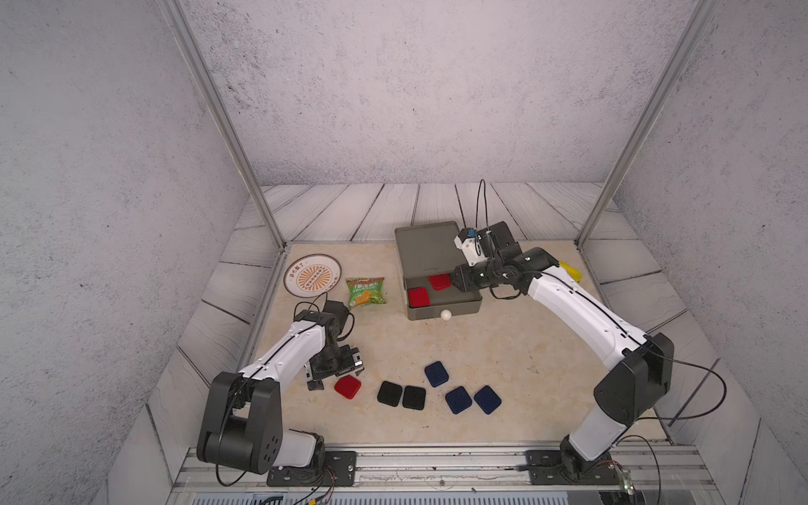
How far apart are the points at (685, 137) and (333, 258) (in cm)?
108.2
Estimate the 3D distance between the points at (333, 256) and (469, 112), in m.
0.668
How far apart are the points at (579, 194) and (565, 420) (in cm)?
73.7
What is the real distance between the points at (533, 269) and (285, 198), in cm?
90.4
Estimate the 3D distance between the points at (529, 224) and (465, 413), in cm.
73.5
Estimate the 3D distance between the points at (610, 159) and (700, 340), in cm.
58.0
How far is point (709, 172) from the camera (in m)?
0.731
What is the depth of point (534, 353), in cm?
94.3
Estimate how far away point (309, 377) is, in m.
0.772
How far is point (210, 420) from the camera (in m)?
0.434
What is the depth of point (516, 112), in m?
0.908
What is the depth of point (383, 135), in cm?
95.4
